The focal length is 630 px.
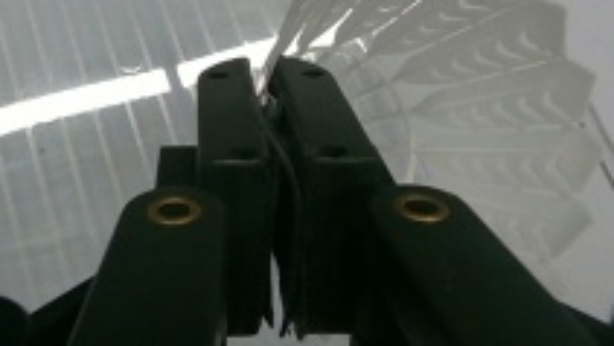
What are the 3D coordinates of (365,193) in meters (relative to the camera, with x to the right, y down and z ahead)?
(0.008, 0.003, 0.089)

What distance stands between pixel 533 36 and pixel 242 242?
0.099 metres

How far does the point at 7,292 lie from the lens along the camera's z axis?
171 millimetres

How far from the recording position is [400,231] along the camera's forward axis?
7.6 centimetres

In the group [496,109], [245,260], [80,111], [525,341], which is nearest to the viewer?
[525,341]

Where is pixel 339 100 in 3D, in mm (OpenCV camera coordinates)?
(5, -12, 105)

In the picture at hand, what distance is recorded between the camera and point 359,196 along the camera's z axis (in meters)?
0.089

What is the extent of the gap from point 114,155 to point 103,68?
0.029 meters

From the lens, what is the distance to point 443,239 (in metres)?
0.075

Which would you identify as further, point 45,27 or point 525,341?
point 45,27

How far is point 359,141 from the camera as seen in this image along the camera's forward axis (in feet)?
0.308

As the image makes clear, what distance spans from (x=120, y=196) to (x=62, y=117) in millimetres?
31

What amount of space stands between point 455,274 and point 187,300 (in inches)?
1.10

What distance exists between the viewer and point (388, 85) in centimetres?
15.6

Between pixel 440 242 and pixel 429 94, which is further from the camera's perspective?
pixel 429 94

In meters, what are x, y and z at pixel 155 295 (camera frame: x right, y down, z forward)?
(-0.015, 0.012, 0.063)

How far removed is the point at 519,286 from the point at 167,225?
0.039 metres

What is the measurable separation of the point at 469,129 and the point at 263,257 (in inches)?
3.28

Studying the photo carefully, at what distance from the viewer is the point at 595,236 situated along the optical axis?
214 mm

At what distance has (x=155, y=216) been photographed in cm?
7.7

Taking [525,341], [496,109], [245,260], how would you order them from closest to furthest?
1. [525,341]
2. [245,260]
3. [496,109]

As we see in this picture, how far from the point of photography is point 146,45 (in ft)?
0.649

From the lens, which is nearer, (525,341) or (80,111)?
(525,341)
